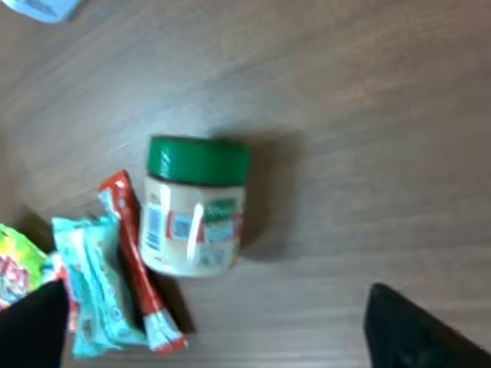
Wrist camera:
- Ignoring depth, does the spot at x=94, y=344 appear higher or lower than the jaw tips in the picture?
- Lower
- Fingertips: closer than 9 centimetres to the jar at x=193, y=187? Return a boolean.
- False
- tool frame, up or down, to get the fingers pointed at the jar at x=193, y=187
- Down
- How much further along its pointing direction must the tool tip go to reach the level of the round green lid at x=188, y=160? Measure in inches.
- Approximately 5.6 inches
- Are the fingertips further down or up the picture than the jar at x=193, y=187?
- Down
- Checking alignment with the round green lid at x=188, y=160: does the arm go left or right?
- Left
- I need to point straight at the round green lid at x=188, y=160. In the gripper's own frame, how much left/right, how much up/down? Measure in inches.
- 0.7 inches to the left, 1.2 inches down
